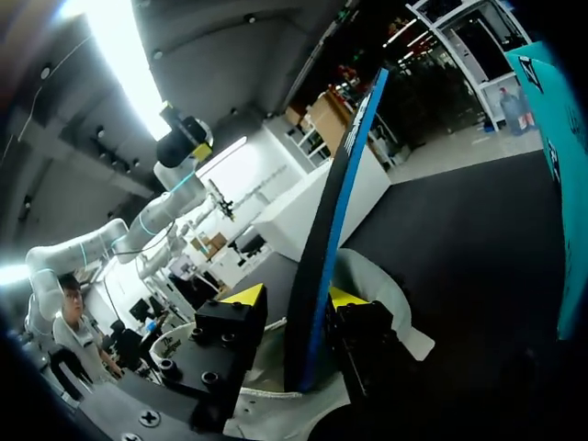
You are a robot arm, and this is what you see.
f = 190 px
- depth at the spot at pixel (262, 223): 0.47 metres.
- Euclidean distance the spot at pixel (359, 171) to the spot at pixel (283, 168): 4.14 metres.
- farther object (the spot at pixel (407, 228) | the spot at pixel (289, 104)): The spot at pixel (289, 104).
- point-to-point distance the spot at pixel (211, 126)–the spot at pixel (262, 223): 5.10 metres.
- distance from the spot at pixel (407, 228) to the spot at pixel (289, 104): 5.07 metres.
- the spot at pixel (359, 171) depth: 0.43 metres.
